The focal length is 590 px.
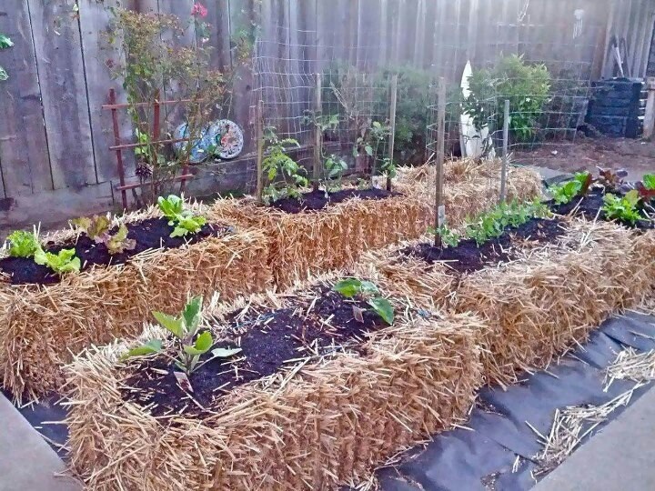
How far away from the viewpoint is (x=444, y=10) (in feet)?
22.5

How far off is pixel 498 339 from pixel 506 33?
638 cm

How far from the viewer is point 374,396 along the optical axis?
201 cm

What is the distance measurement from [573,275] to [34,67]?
12.3 feet

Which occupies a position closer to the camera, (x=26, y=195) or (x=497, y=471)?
(x=497, y=471)

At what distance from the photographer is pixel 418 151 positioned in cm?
598

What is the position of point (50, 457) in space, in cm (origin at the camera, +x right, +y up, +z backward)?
(-102, -78, -215)

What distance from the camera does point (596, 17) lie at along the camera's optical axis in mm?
9133

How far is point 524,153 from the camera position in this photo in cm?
730

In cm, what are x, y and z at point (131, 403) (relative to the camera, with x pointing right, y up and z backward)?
(-60, -48, -178)

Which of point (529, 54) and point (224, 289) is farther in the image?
point (529, 54)

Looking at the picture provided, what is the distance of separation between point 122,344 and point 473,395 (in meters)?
1.43

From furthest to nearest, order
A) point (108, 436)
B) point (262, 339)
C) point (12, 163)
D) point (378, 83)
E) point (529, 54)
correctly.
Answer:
point (529, 54)
point (378, 83)
point (12, 163)
point (262, 339)
point (108, 436)

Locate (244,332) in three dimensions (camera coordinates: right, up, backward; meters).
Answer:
(-0.31, -0.32, -2.19)

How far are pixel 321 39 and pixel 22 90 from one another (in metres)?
2.82

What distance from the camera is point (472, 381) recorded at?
7.71 ft

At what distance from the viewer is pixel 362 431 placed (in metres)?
2.02

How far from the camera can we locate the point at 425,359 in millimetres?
2096

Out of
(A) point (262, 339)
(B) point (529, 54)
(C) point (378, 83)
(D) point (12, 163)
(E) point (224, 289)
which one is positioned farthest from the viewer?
(B) point (529, 54)

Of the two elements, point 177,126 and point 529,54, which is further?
point 529,54

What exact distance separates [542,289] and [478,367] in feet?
2.13

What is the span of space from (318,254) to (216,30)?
2386mm

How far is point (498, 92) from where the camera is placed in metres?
6.00
